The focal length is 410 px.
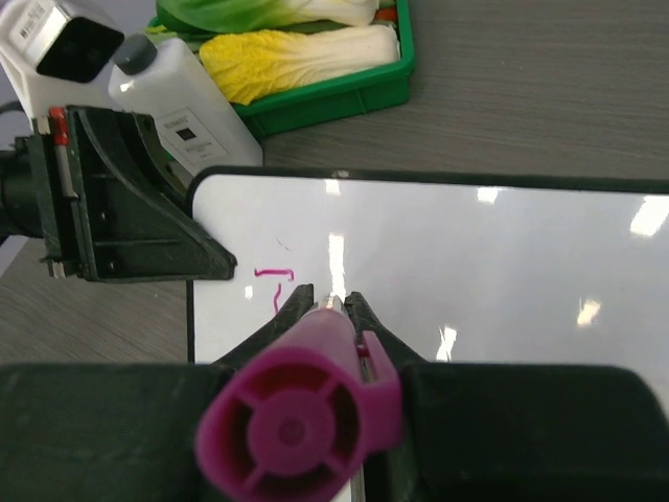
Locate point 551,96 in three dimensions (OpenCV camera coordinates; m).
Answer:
(0.212, -0.152, 0.400)

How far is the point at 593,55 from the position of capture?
0.405m

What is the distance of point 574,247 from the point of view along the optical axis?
170 millimetres

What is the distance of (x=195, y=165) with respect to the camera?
1.445ft

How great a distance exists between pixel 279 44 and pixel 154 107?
0.147 meters

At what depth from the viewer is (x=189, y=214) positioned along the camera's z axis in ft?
0.830

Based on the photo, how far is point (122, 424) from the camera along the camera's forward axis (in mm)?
31

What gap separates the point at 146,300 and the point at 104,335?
61 millimetres

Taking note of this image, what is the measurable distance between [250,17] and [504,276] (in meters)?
0.380

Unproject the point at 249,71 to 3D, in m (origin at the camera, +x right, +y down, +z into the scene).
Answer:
(-0.088, -0.182, 0.415)

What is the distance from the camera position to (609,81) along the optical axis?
0.388 metres

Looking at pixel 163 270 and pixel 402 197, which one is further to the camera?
pixel 163 270

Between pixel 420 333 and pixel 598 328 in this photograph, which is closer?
pixel 598 328

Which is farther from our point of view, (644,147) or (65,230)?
(644,147)

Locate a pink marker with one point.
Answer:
(303,418)

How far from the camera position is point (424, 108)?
442mm

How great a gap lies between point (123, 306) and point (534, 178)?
17.28 inches

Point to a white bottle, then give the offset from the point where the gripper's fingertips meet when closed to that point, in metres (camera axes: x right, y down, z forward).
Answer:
[178, 94], offset (-0.137, -0.156, 0.212)

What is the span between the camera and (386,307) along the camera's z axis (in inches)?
8.22

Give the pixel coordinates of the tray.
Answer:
(335, 99)
